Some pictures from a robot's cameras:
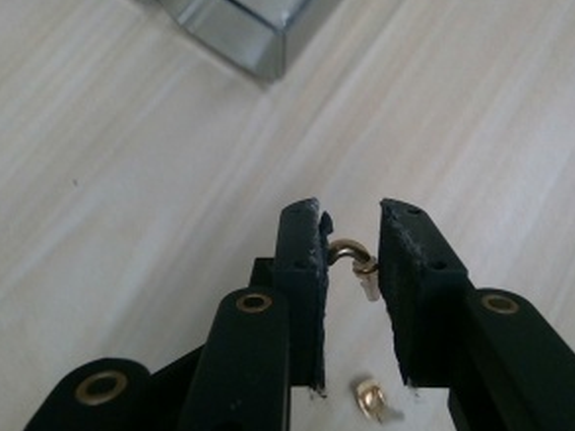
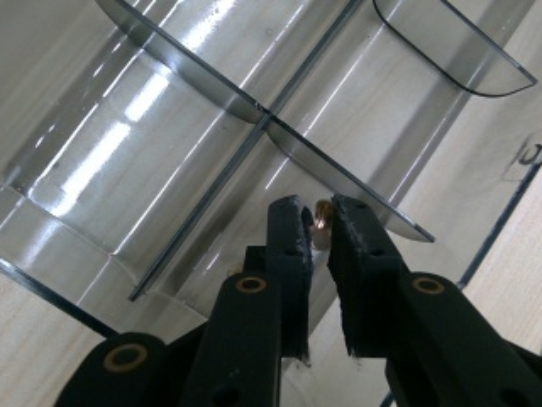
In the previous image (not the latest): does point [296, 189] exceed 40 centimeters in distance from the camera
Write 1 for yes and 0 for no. 0
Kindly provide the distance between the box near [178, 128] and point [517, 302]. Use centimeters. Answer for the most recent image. 14.0 centimeters
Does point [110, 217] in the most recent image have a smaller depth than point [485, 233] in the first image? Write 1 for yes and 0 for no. 1
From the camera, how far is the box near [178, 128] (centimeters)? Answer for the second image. 12.1 centimeters
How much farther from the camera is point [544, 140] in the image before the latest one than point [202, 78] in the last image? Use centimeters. 6.7 centimeters
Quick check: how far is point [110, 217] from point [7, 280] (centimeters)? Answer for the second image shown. 3.5 centimeters
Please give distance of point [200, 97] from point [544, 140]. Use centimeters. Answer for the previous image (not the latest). 14.8 centimeters
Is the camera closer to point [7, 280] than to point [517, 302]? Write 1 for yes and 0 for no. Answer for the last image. 1
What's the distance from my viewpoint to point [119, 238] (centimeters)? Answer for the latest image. 11.9 centimeters
